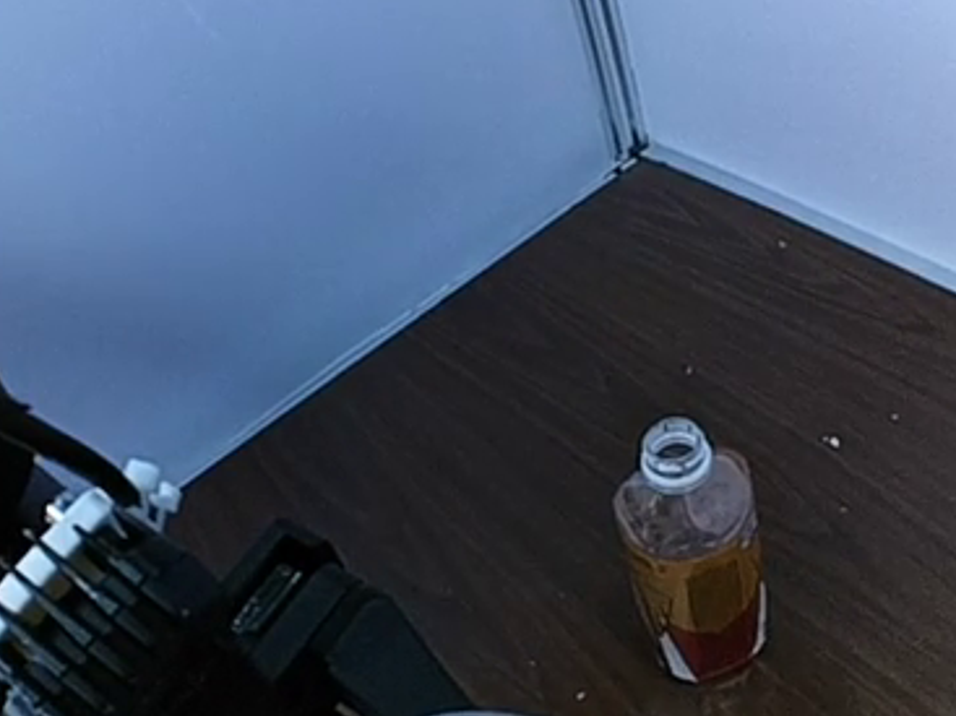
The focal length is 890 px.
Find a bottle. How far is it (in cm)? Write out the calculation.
Pixel: (683, 506)
Edges: (630, 564), (757, 533)
Apparent size = sqrt((757 - 630)^2 + (564 - 533)^2) = 131 px
Physical size ≈ 6.1 cm
Depth = focal length * physical size / apparent size = 890 * 6.1 / 131 = 41.4 cm
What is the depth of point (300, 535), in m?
0.187
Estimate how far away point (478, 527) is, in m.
0.592
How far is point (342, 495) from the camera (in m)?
0.650
